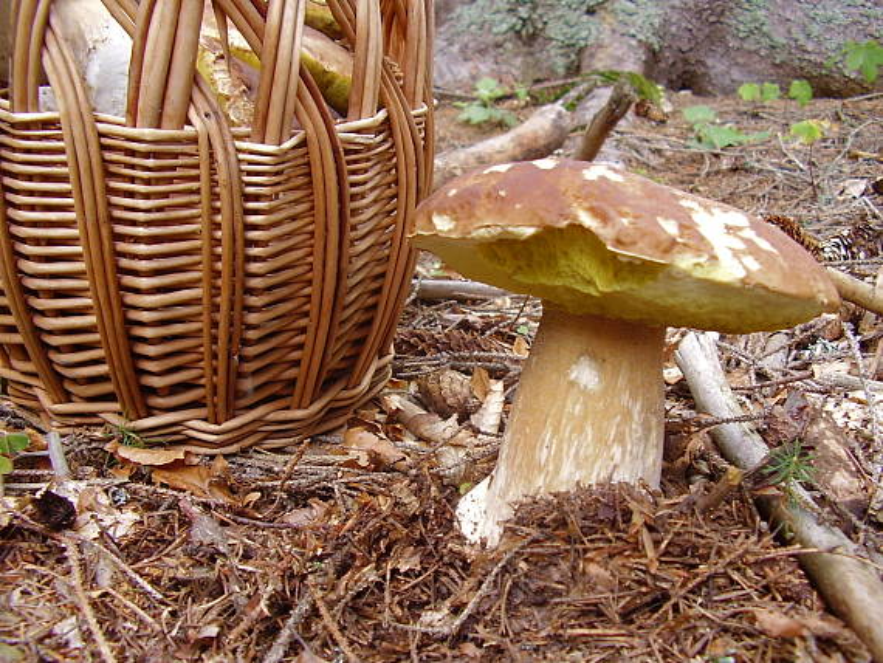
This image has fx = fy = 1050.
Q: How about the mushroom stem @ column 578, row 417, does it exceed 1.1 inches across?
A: yes
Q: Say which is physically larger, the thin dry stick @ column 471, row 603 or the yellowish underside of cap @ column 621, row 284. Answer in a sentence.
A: The bigger of the two, the yellowish underside of cap @ column 621, row 284 or the thin dry stick @ column 471, row 603, is the yellowish underside of cap.
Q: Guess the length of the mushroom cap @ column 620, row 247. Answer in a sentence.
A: The span of the mushroom cap @ column 620, row 247 along its longest direction is 5.7 inches.
